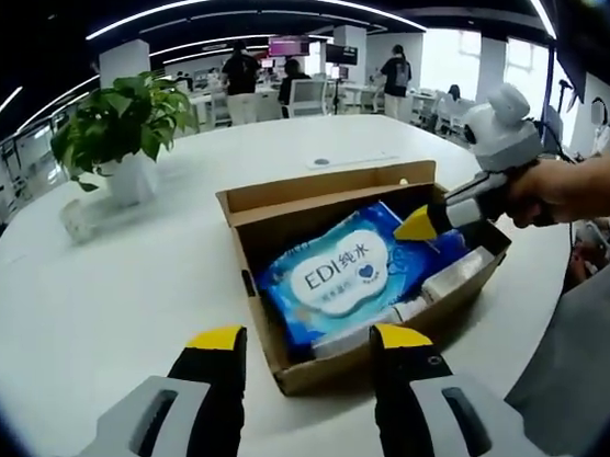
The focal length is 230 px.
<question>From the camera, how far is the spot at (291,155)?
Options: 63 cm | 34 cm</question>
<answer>63 cm</answer>
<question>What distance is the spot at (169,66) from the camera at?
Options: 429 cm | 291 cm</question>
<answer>429 cm</answer>
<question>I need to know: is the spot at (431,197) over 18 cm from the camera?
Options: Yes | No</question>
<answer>Yes</answer>
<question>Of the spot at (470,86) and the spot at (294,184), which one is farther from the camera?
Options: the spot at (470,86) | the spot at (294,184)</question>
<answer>the spot at (470,86)</answer>
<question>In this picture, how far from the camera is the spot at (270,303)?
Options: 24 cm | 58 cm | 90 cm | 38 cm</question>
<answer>24 cm</answer>
